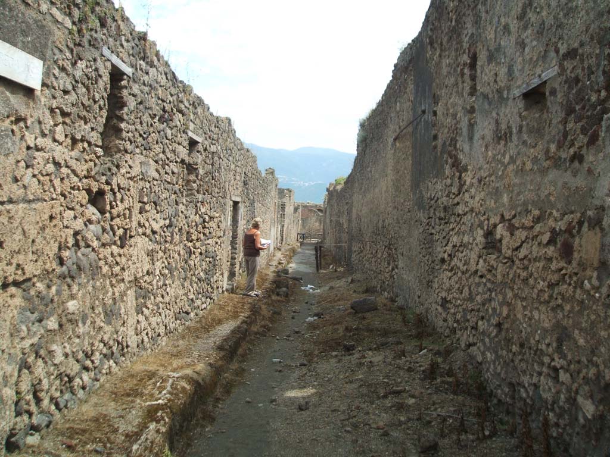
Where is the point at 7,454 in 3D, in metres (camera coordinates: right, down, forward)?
(-1.52, 1.16, 2.62)

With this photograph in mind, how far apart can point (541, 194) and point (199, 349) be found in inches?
142

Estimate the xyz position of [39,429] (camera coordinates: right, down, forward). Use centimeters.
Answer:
(-150, 114, 289)

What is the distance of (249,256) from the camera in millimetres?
9055

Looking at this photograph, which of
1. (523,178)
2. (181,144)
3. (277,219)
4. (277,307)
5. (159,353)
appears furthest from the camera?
(277,219)

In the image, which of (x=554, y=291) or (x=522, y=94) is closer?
(x=554, y=291)

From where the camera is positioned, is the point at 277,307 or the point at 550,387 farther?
the point at 277,307

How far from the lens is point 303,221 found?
43469 millimetres

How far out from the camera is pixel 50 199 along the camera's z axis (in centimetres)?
305

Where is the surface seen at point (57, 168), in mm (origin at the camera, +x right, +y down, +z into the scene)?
(-1506, -368, 3117)

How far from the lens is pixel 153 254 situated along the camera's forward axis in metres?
4.95

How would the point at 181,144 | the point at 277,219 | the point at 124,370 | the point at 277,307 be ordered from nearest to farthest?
the point at 124,370
the point at 181,144
the point at 277,307
the point at 277,219

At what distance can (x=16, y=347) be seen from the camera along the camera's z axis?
2.70 metres

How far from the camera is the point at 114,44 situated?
3908mm

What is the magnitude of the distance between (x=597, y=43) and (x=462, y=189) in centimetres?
243

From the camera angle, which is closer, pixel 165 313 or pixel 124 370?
pixel 124 370

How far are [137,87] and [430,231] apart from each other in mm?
3644

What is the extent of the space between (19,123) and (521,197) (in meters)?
3.14

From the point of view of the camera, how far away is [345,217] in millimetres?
17016

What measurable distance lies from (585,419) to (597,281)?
2.30 feet

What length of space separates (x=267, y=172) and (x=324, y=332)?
12.7m

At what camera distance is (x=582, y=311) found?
269cm

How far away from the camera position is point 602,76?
256 centimetres
